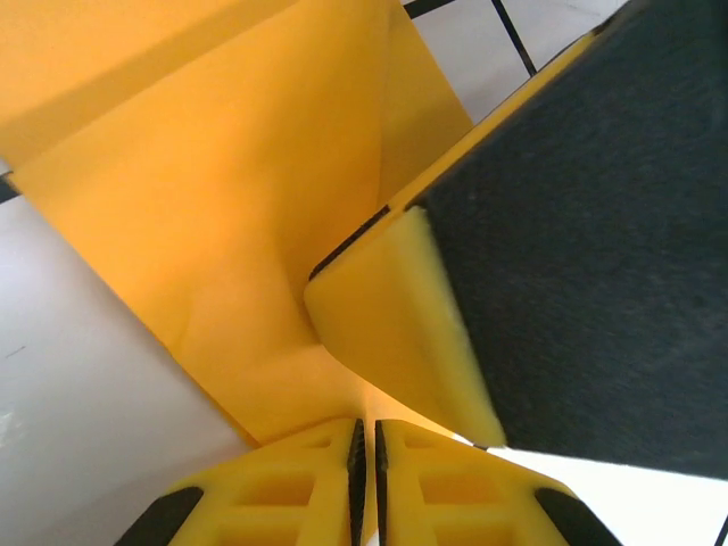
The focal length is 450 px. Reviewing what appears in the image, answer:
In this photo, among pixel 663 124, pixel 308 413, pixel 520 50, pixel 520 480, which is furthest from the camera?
pixel 520 50

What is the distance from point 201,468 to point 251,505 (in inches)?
0.92

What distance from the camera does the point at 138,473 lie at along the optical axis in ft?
0.249

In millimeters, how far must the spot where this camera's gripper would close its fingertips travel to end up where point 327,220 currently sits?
47

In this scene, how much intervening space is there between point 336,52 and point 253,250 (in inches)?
1.99

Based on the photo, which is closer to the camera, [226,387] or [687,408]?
[687,408]

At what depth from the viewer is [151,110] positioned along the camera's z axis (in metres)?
0.083

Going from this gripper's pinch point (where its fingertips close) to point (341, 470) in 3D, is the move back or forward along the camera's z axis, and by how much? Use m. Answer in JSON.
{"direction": "back", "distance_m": 0.025}

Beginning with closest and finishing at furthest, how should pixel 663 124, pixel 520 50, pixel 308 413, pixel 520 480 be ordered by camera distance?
1. pixel 663 124
2. pixel 520 480
3. pixel 308 413
4. pixel 520 50

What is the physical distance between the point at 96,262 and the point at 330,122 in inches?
2.18

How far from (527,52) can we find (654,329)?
11.4 centimetres

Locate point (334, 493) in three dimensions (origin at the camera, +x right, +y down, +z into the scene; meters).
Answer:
(-0.004, 0.030, 0.063)

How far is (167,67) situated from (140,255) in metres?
0.036

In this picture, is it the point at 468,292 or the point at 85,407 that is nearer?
the point at 468,292

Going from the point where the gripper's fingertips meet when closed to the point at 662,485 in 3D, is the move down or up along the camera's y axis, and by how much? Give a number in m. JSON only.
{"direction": "down", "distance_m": 0.034}

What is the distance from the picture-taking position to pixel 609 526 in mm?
131

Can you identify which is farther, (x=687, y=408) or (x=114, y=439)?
(x=114, y=439)

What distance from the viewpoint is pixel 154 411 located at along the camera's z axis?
78 mm

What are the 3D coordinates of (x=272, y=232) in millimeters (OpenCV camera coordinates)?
(-18, -9, 91)

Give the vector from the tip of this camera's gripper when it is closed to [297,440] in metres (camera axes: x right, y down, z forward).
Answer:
(-0.013, -0.005, -0.014)

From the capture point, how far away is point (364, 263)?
6.2 cm

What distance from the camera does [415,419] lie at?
10.2cm

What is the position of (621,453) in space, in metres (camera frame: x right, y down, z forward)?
(0.032, 0.022, 0.055)

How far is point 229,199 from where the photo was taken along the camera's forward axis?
87 millimetres

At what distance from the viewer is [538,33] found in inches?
5.45

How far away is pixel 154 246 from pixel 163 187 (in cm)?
1.1

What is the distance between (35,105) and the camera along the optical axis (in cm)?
7.4
